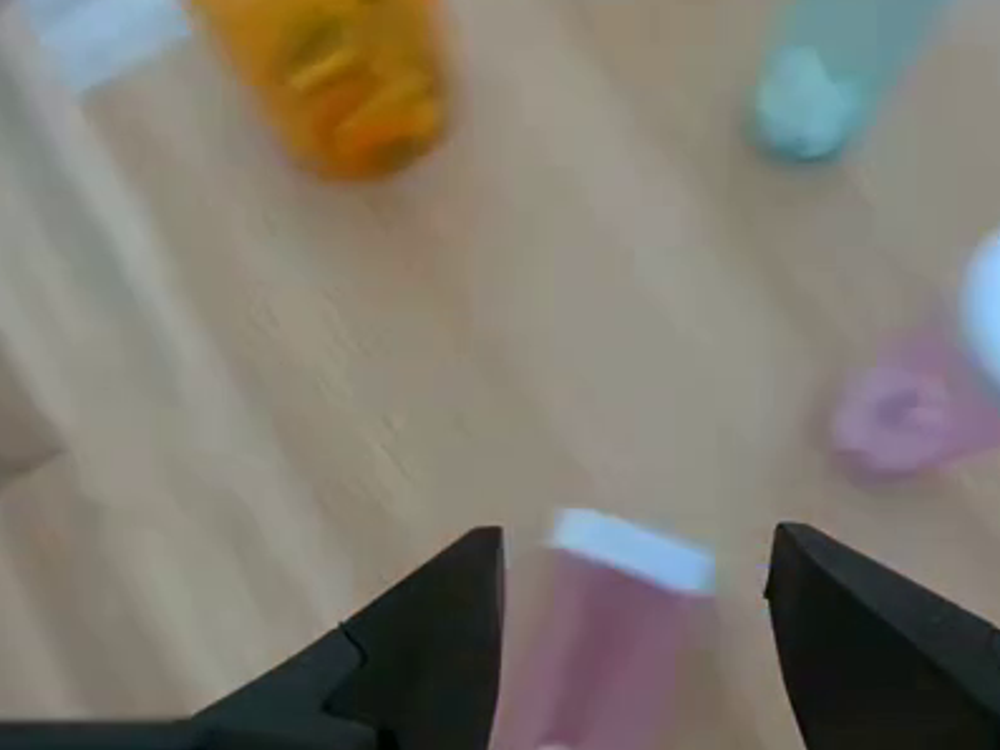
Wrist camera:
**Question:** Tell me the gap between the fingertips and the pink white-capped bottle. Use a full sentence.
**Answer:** The distance separating the pink white-capped bottle from the fingertips is 0.176 metres.

